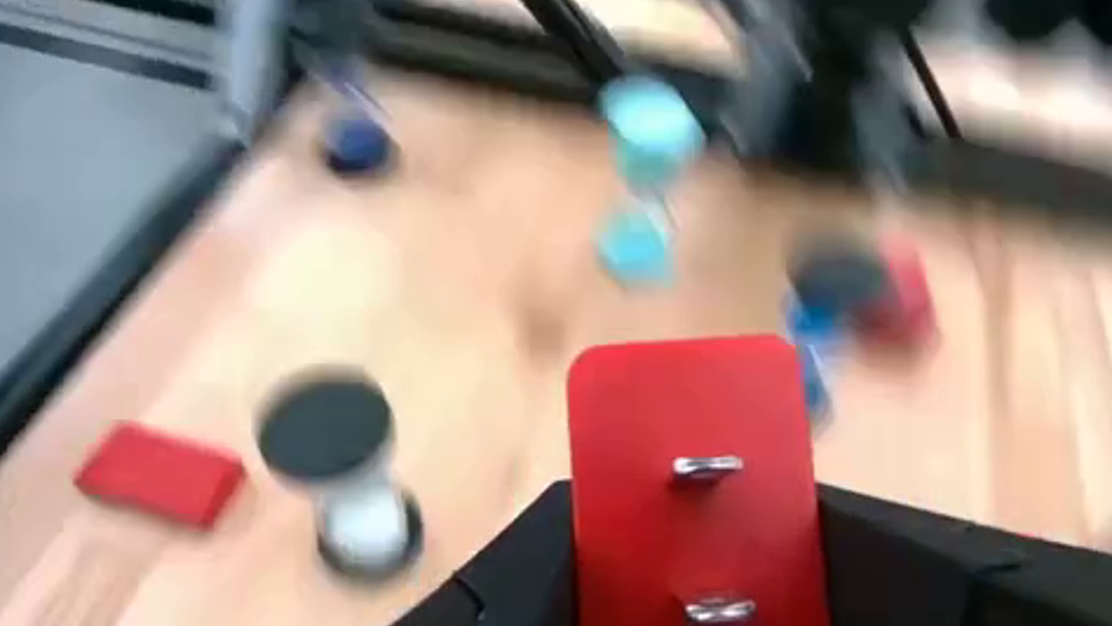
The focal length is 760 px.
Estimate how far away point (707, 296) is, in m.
0.45
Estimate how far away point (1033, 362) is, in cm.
44.8
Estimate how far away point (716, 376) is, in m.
0.09
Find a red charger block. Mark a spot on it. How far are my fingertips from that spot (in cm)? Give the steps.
Where the fingertips would meet: at (697, 519), depth ≈ 10.9 cm
Red charger block: at (148, 472), depth ≈ 34.2 cm
Ahead = object depth - fingertip depth = 34.2 - 10.9 = 23.3 cm
Right of the fingertips ≈ -22.5 cm
Down from the fingertips ≈ 1.9 cm
Distance = √(ahead² + right² + down²) = √(23.3² + (-22.5)² + 1.9²) = 32.4 cm
